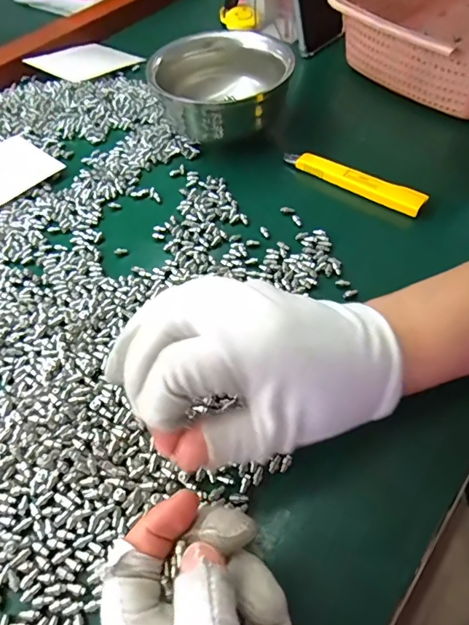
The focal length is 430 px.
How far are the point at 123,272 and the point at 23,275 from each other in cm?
7.6

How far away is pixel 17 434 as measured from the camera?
0.827 ft

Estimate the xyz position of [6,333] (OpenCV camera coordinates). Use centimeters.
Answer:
(-15.6, 1.5, 29.8)

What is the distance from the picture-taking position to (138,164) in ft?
1.32

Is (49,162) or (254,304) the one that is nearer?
(254,304)

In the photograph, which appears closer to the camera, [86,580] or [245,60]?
[86,580]

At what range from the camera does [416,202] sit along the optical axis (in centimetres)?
34.2

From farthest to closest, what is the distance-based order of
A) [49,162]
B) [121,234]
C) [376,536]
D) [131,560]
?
[49,162] > [121,234] > [376,536] > [131,560]

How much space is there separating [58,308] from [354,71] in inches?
15.72

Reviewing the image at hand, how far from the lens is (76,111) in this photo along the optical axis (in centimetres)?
45.2

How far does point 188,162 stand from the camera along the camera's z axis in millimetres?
401

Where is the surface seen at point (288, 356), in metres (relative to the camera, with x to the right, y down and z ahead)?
(0.021, 0.018, 0.174)

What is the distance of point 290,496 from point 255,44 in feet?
1.27

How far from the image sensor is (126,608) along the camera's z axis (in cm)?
16.2

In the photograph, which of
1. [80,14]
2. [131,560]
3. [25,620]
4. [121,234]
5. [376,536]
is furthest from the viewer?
[80,14]

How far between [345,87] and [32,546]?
50.6 centimetres

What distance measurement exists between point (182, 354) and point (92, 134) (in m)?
0.35

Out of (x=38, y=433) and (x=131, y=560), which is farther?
(x=38, y=433)

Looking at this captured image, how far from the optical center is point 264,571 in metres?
0.17

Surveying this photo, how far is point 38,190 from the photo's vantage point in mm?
388

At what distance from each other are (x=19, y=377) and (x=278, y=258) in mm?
195

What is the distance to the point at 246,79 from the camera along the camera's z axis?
41.2 cm

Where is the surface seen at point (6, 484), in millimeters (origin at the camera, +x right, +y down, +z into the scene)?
(-125, 95, 239)
